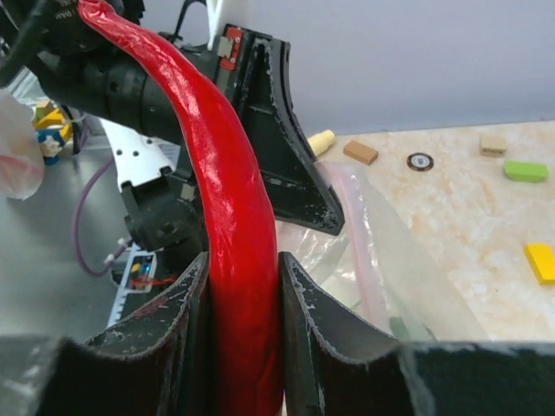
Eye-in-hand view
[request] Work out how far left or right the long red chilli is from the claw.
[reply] left by 0.3 cm
